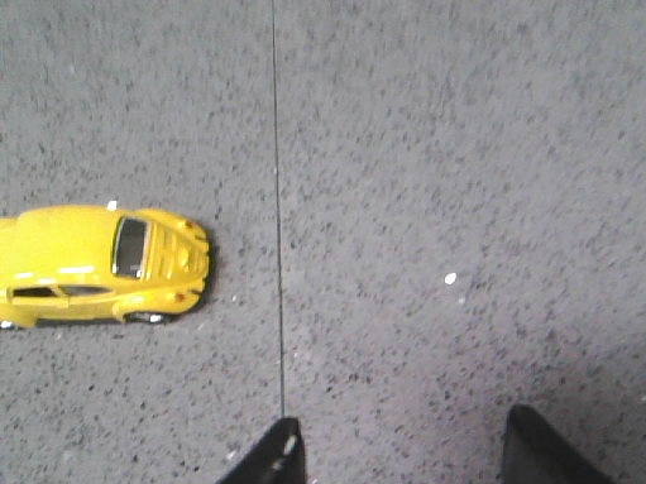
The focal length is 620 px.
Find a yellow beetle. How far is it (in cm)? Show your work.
Position in the image: (73, 262)
Edges: (102, 208), (106, 318)
Size in the image = √((106 - 102)² + (318 - 208)²) = 110 px
True size ≈ 4.6 cm
Depth = focal length × true size / size in the image = 620 × 4.6 / 110 = 25.9 cm
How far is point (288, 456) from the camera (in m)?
0.096
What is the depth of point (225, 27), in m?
0.327
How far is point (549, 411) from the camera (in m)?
0.236
